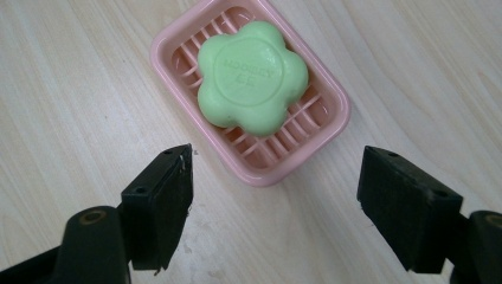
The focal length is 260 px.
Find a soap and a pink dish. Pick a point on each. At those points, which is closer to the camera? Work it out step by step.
Soap: pixel (251, 76), depth ≈ 13.8 cm
Pink dish: pixel (178, 45), depth ≈ 17.0 cm
Compare the depths: 13.8 < 17.0
Answer: soap
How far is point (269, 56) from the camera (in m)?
0.14
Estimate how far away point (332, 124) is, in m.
0.16
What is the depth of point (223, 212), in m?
0.19
